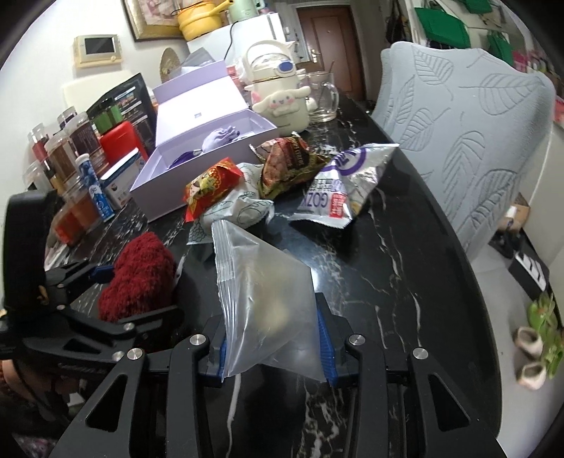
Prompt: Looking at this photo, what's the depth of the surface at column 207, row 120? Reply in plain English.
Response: Somewhere near 40.4 cm.

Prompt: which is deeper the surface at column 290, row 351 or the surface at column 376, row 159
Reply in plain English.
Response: the surface at column 376, row 159

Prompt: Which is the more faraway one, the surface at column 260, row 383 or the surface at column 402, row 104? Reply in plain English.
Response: It's the surface at column 402, row 104.

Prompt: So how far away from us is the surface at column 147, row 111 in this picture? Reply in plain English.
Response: The depth is 43.6 cm.

